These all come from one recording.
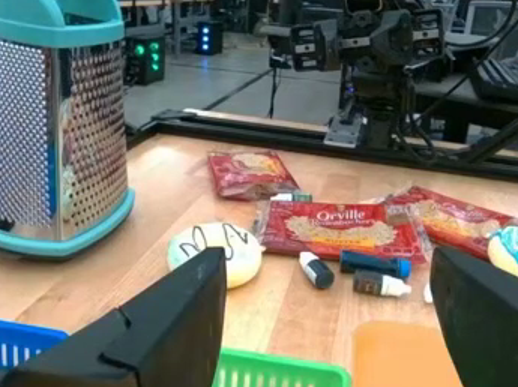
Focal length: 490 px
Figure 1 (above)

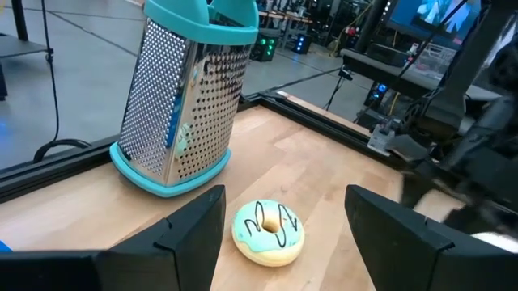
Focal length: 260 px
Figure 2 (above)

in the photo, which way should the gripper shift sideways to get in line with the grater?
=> left
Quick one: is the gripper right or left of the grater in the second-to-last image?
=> right
